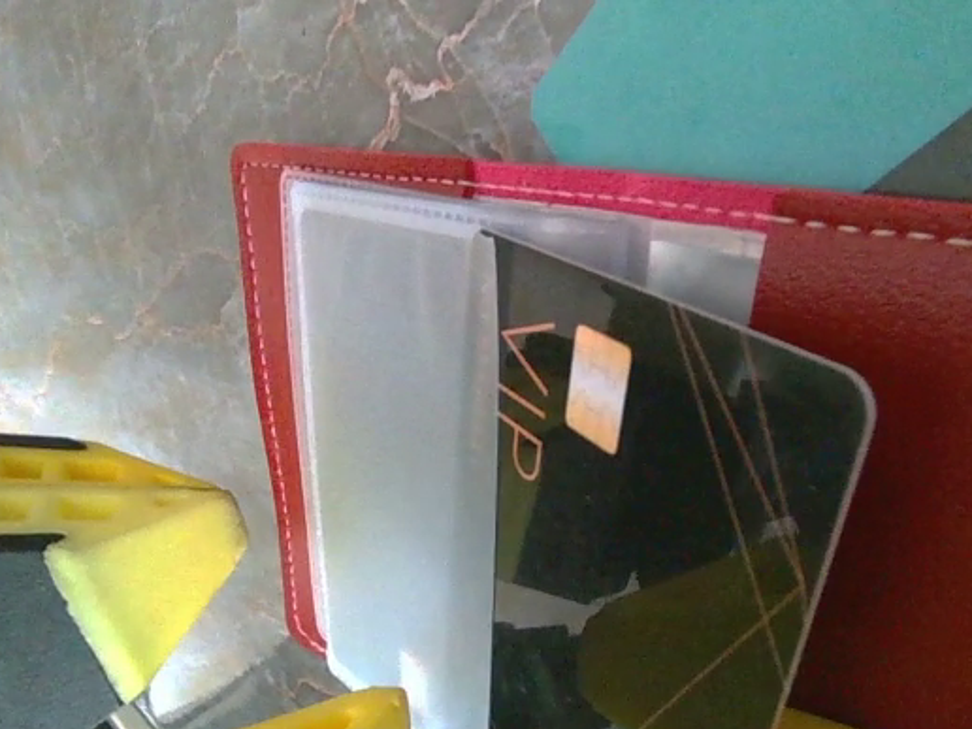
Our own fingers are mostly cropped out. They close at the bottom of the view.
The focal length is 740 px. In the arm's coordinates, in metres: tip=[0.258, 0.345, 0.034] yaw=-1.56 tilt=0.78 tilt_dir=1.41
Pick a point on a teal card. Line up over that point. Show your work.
Teal card: at (786, 78)
Going straight down, the gripper lands at: (551, 723)
Offset right in the image ≈ 0.016 m
Offset up in the image ≈ 0.074 m
Image right, in the arm's axes = (cos(yaw), sin(yaw)) = (cos(-1.56), sin(-1.56)) = (0.011, -1.000)
Image up, in the arm's axes = (-sin(yaw), cos(yaw)) = (1.000, 0.011)
Move = offset right · image right + offset up · image up = 0.016 · (0.011, -1.000) + 0.074 · (1.000, 0.011) = (0.074, -0.015) m
Goal = tip + move = (0.258, 0.345) + (0.074, -0.015) = (0.332, 0.330) m
Length of the move = √(0.074² + (-0.015)²) = 0.076 m
Lined up to begin with (within 0.02 m)? 0.076 ≥ 0.02, so no
